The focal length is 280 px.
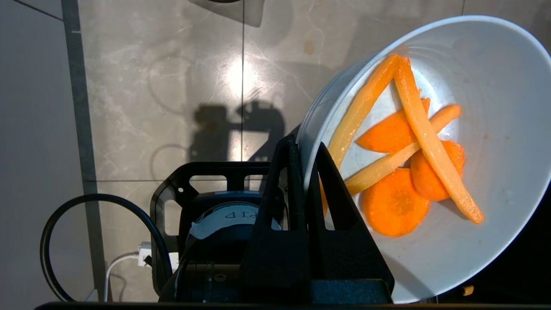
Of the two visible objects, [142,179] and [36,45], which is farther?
[142,179]

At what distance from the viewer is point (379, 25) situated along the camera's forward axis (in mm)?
743

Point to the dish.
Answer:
(494, 86)

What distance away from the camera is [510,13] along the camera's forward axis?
31.20 inches

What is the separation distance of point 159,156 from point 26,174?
30.0cm

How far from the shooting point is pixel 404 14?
74.6cm

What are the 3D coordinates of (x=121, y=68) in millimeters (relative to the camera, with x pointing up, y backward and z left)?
(221, -665, 374)

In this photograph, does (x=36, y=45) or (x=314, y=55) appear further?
(x=314, y=55)

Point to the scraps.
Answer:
[400,172]

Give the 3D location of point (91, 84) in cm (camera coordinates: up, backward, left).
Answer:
(18.1, -66.2, 44.3)

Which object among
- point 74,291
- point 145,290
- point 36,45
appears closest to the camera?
point 36,45

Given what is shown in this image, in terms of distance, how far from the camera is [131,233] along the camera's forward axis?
75.7 centimetres

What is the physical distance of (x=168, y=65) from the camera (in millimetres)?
681

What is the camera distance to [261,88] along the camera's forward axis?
72.5cm

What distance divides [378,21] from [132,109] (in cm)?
67.4

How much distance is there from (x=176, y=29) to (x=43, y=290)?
60.1cm

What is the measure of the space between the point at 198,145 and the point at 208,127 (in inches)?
2.18

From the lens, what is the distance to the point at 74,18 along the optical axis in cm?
63.0

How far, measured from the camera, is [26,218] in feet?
1.461
